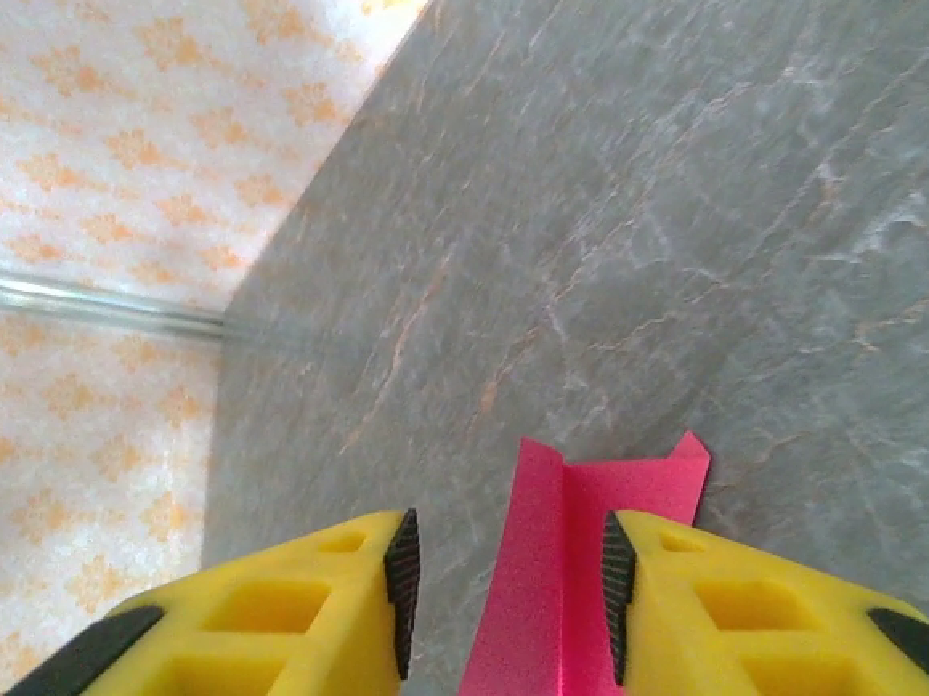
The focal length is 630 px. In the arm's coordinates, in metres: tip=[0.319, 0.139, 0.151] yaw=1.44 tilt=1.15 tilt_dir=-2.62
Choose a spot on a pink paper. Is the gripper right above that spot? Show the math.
Pink paper: at (559, 655)
Where the gripper would land: (913, 540)
Gap right in the image ≈ -0.134 m
Gap up in the image ≈ -0.043 m
Image right, in the arm's axes = (cos(yaw), sin(yaw)) = (cos(1.44), sin(1.44)) = (0.130, 0.991)
Image up, in the arm's axes = (-sin(yaw), cos(yaw)) = (-0.991, 0.130)
Move = gap right * image right + gap up * image up = -0.134 * (0.130, 0.991) + (-0.043) * (-0.991, 0.130) = (0.025, -0.138) m
Target = tip + move = (0.319, 0.139) + (0.025, -0.138) = (0.344, 0.001) m
Length of the move = sqrt(0.025^2 + (-0.138)^2) = 0.140 m
Lined up (within 0.02 m)? 0.140 >= 0.02, so no
